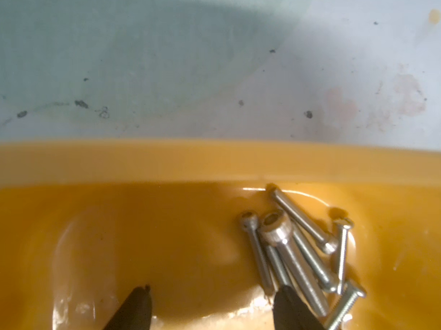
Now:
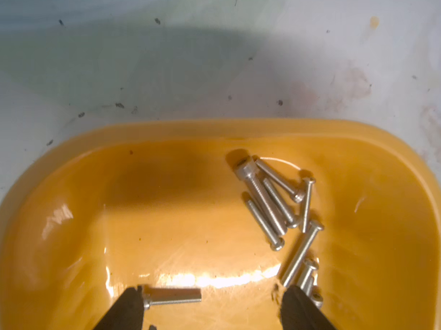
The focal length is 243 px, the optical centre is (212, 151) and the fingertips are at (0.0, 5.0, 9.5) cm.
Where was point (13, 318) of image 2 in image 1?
out of view
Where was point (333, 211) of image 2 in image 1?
[377, 265]
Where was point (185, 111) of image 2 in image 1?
[178, 119]
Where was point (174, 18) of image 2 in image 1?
out of view
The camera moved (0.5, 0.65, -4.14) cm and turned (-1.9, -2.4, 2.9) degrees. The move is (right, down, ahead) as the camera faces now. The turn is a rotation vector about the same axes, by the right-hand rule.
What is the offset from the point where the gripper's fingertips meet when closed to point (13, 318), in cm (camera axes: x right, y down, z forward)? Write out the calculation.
Match in image 1: out of view, so can't triangulate
Depth by eye ≈ 8.1 cm
Right of the camera ≈ -6.7 cm
Down from the camera ≈ 5.2 cm
Offset = (right, down, depth) − fingertips = (-6.7, 5.2, 8.1) − (0.0, 5.0, 9.5) = (-6.7, 0.2, -1.4) cm
Is that point where the fingertips would close? no
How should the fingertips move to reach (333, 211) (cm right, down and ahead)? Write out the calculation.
Match in image 1: (377, 265)
Lens distortion: small
Without the rotation = (377, 265) rotated by (1.9, 2.4, -2.9) degrees = (395, 250)
Parallax in x = 395 − 333 = 62 px
Pixels from centre = 395 − 212 = 183 px
Depth = (focal length × move right − pixels from centre × move ahead) ÷ parallax = (243 × 0.5 − 183 × (-4.14)) ÷ 62 = (121.5 − (-757.62)) ÷ 62 = 879.12 ÷ 62 = 14.2 cm
Right of the camera ≈ 7.1 cm
Down from the camera ≈ 3.2 cm
Offset = (right, down, depth) − fingertips = (7.1, 3.2, 14.2) − (0.0, 5.0, 9.5) = (7.1, -1.8, 4.7) cm
Is that point where the fingertips would close? no
